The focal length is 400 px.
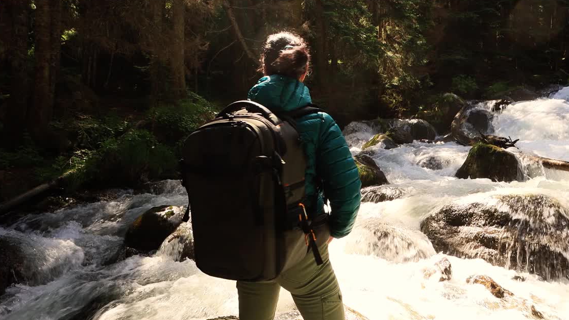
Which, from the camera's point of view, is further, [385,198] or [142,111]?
[142,111]

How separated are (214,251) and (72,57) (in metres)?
16.3

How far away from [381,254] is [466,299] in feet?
4.55

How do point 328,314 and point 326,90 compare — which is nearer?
point 328,314

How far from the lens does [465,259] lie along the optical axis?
527 centimetres

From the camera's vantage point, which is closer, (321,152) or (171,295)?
(321,152)

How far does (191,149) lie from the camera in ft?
5.81

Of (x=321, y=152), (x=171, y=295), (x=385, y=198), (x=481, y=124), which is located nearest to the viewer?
(x=321, y=152)

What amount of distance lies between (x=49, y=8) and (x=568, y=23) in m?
25.3

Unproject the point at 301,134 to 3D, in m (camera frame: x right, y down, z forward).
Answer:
(0.08, -0.12, 1.84)

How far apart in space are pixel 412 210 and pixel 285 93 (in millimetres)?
5328

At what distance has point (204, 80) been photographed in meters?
18.2

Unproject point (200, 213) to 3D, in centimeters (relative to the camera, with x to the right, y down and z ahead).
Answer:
(-38, 24, 179)

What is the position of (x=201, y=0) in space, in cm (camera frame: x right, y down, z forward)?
(-263, -504, 1250)

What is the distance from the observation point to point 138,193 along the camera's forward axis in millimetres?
8924

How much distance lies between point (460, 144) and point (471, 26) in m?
11.9

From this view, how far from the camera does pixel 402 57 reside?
1680 centimetres

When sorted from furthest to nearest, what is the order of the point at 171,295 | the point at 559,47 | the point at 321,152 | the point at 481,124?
the point at 559,47 > the point at 481,124 > the point at 171,295 > the point at 321,152

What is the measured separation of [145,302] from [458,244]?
4101 millimetres

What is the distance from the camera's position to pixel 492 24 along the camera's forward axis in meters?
21.1

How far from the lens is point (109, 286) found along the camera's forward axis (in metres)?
5.14

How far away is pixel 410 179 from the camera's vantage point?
933 cm

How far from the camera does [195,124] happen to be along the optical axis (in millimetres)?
12031
